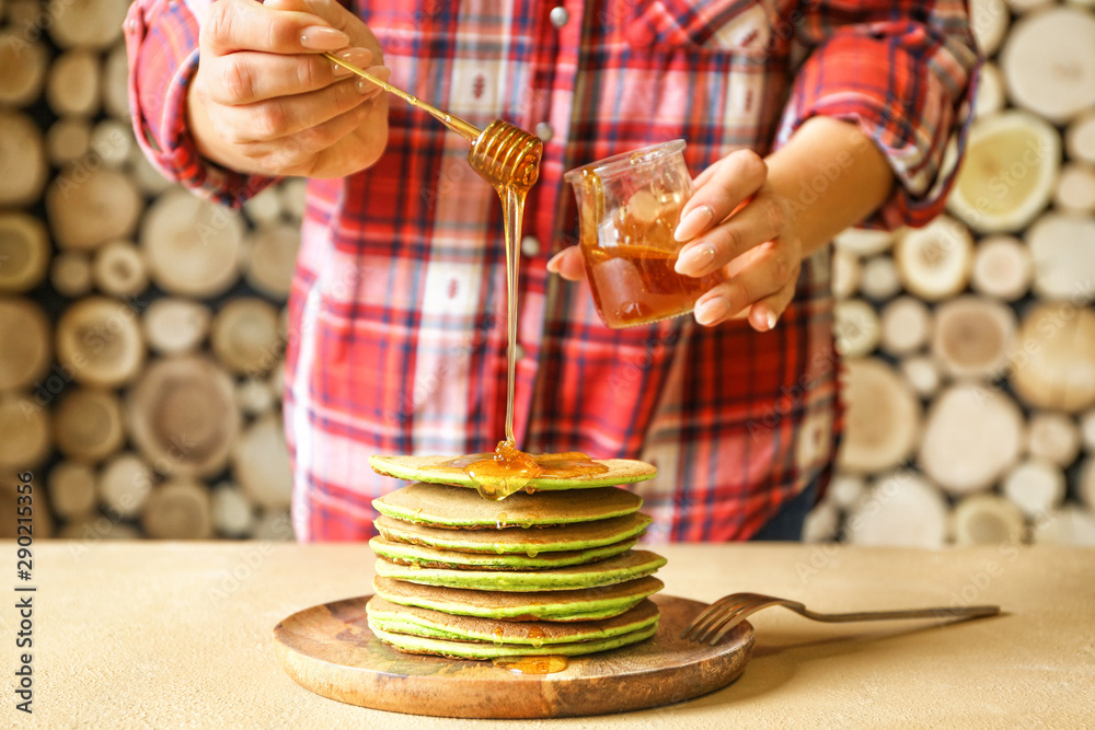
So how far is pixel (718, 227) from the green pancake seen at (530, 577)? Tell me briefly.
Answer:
roughly 7.5 inches
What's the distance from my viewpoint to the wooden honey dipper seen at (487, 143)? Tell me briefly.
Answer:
About 27.6 inches.
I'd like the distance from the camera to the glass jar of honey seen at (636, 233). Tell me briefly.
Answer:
28.6 inches, roughly.
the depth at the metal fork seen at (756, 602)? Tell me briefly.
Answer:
The metal fork seen at (756, 602) sits about 28.1 inches away.
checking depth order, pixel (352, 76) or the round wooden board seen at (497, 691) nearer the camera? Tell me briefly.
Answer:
Going with the round wooden board seen at (497, 691).
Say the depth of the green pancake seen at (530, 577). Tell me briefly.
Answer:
It's roughly 25.9 inches from the lens.
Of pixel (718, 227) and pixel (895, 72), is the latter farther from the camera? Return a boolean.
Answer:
True
